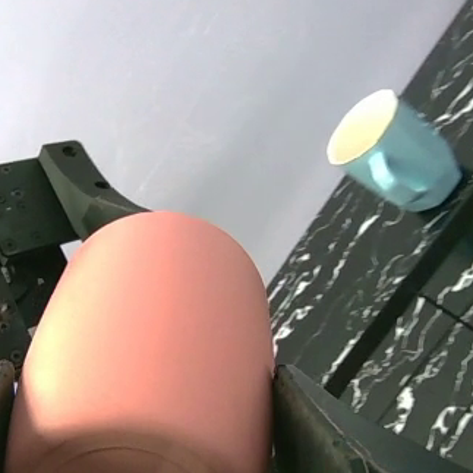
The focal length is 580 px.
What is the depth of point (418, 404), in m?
0.476
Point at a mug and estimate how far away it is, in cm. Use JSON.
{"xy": [385, 144], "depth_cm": 51.3}
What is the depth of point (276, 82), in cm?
73.1
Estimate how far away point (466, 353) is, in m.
0.459
